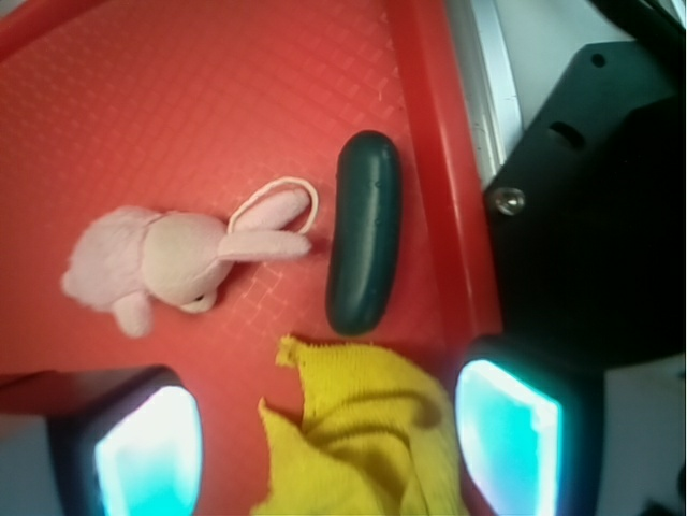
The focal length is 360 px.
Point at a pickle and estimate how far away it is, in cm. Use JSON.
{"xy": [362, 246], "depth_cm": 12.2}
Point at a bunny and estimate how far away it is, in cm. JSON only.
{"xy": [160, 264], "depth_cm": 12.5}
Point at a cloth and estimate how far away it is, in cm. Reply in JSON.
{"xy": [364, 429], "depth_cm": 13.3}
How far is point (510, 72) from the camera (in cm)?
12.5
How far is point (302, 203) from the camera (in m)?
0.136
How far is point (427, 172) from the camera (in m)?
0.132
